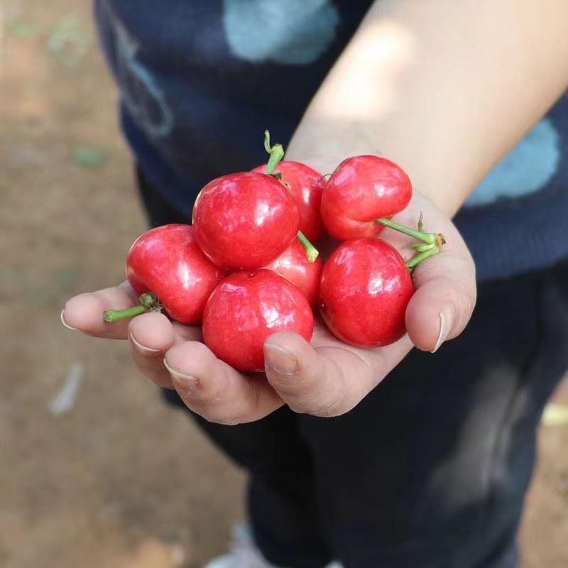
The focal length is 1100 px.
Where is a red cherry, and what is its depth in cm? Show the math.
Position in the image: (253, 317)
Opposite edges: (204, 341), (301, 292)
Apparent size = √((301 - 204)² + (341 - 292)²) = 109 px
Physical size ≈ 3.1 cm
Depth = focal length × physical size / apparent size = 1100 × 3.1 / 109 = 31.3 cm
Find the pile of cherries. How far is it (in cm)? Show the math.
Position in the image: (280, 256)
Opposite edges: (104, 316), (441, 236)
Apparent size = √((441 - 104)² + (316 - 236)²) = 346 px
Physical size ≈ 10.3 cm
Depth = focal length × physical size / apparent size = 1100 × 10.3 / 346 = 32.7 cm
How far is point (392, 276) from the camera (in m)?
0.321
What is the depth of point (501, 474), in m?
0.409
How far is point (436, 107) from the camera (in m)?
0.345
